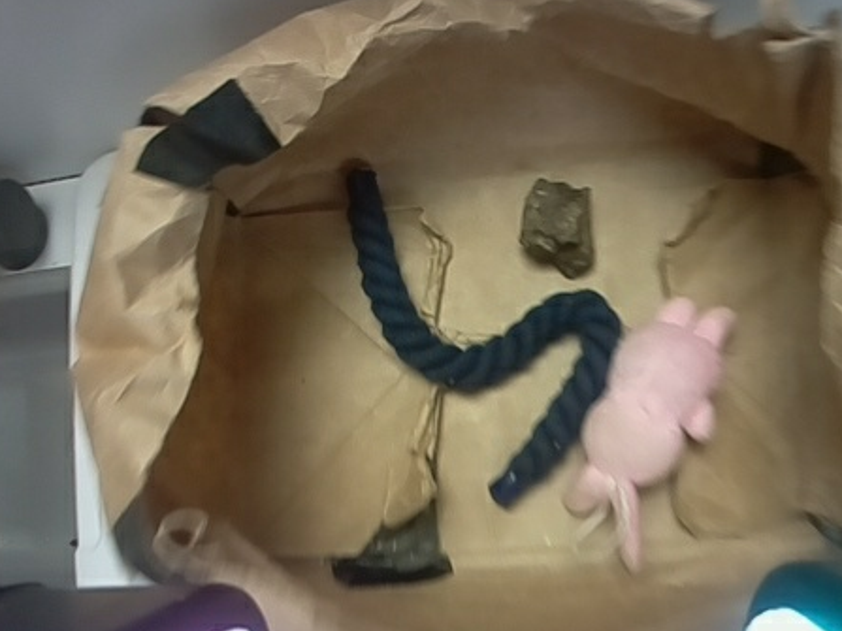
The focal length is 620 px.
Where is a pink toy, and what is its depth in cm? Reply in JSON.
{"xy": [663, 373], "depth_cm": 22.7}
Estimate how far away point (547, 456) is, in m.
0.249
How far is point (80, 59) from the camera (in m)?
0.224
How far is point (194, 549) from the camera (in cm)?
14.2
